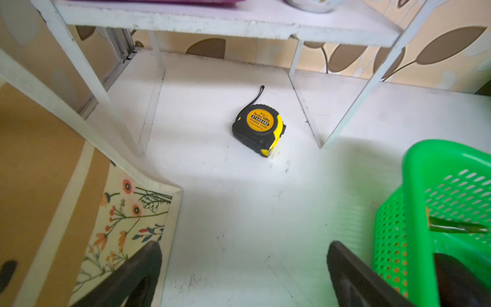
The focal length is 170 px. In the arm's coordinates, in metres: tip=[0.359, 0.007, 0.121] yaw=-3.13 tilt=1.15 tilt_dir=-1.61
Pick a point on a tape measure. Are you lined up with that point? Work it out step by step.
Tape measure: pixel (258, 127)
Going straight down, the gripper lands at: (230, 275)
Offset right in the picture ≈ 0.029 m
Offset up in the picture ≈ 0.167 m
Picture right, in the arm's axes = (cos(yaw), sin(yaw)) = (cos(-3.13), sin(-3.13)) = (-1.000, -0.012)
Picture up, in the arm's axes = (-sin(yaw), cos(yaw)) = (0.012, -1.000)
Move = offset right × picture right + offset up × picture up = 0.029 × (-1.000, -0.012) + 0.167 × (0.012, -1.000) = (-0.027, -0.167) m
Target = tip + move = (0.359, 0.007) + (-0.027, -0.167) = (0.332, -0.160) m
Length of the move = √((-0.027)² + (-0.167)²) = 0.169 m
Lined up (within 0.02 m)? 0.169 ≥ 0.02, so no
